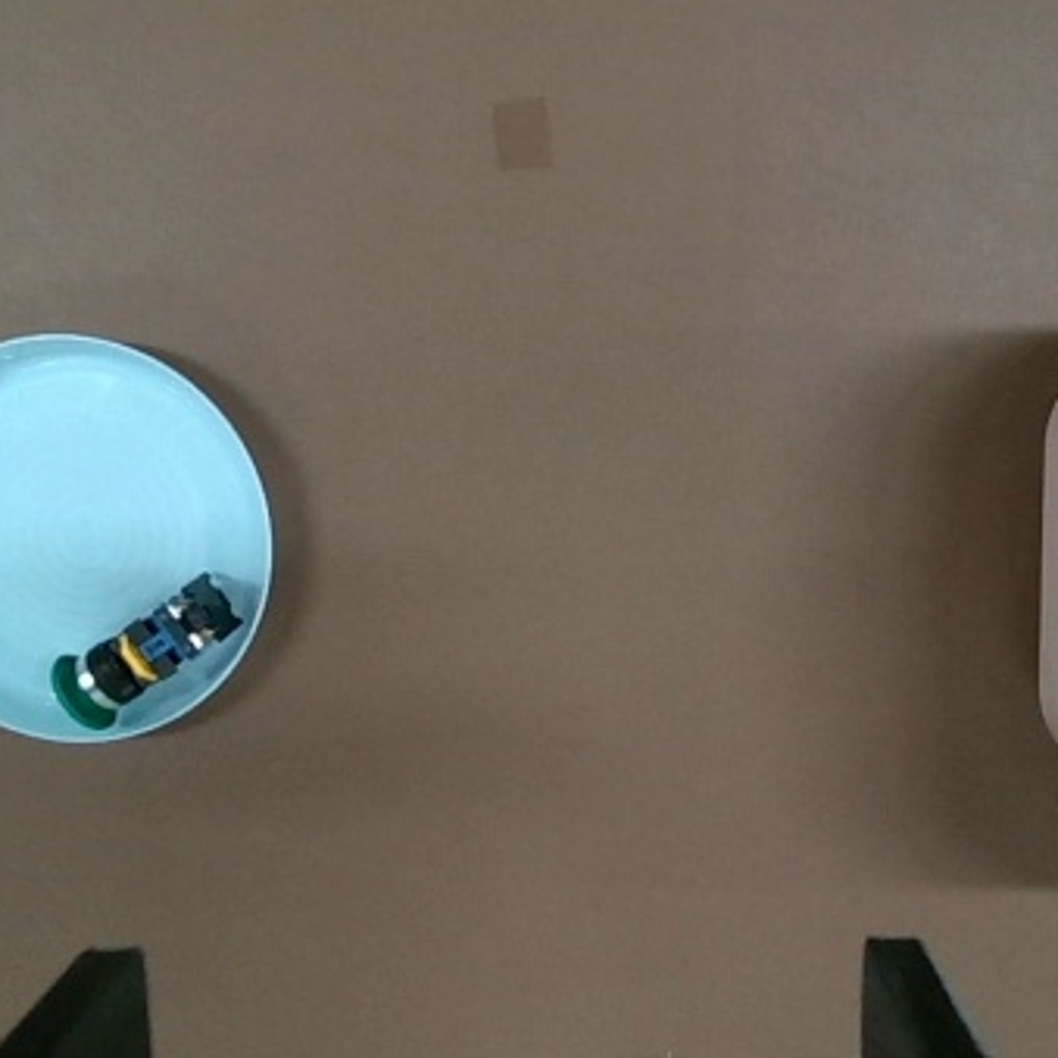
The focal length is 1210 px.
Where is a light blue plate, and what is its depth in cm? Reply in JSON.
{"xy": [57, 485], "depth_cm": 55.4}
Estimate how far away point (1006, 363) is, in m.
0.53
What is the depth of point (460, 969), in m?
0.58
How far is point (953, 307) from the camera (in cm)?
53.2
